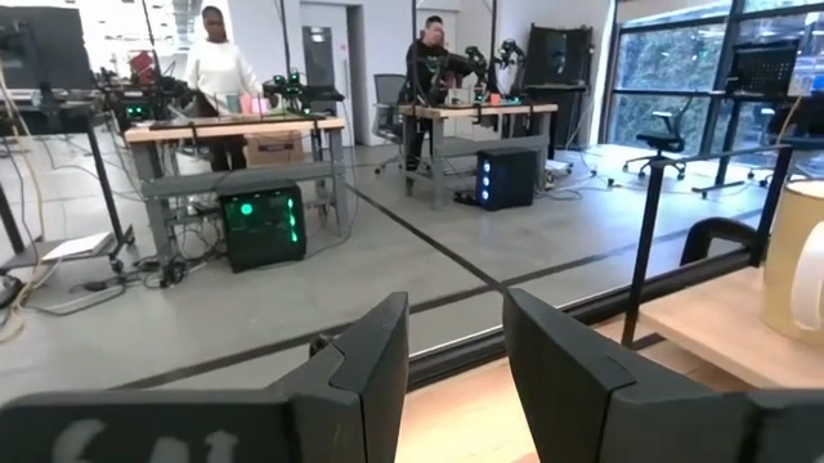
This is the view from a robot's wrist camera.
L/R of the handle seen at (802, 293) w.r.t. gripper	Right
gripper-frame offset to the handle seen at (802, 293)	Right: 26.8 cm / down: 8.6 cm / forward: 17.0 cm
